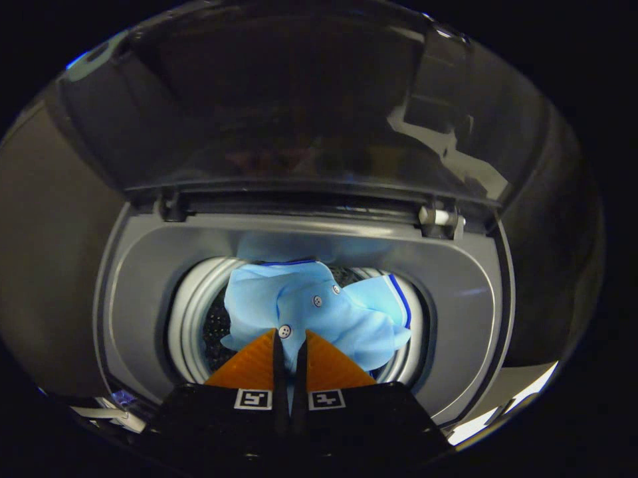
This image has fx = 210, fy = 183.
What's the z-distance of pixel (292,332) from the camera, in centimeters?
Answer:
13.3 cm or so.
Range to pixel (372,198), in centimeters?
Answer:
16.1 cm.
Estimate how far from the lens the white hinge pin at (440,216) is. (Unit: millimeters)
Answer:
Roughly 144 mm from the viewpoint.
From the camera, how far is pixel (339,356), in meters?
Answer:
I'd estimate 0.104 m.
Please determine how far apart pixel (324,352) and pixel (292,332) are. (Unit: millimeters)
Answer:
33 mm or so.
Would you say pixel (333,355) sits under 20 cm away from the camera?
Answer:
yes
